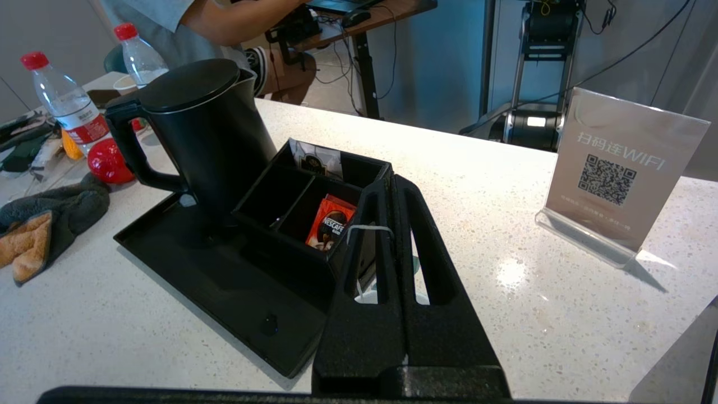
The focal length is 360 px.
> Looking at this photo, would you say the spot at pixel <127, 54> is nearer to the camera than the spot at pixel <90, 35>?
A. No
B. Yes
B. Yes
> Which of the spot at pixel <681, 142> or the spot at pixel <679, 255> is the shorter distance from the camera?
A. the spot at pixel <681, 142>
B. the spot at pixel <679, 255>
A. the spot at pixel <681, 142>
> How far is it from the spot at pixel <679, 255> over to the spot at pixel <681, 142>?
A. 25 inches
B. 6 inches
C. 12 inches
B. 6 inches
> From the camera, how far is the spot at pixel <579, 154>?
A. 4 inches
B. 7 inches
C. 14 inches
C. 14 inches
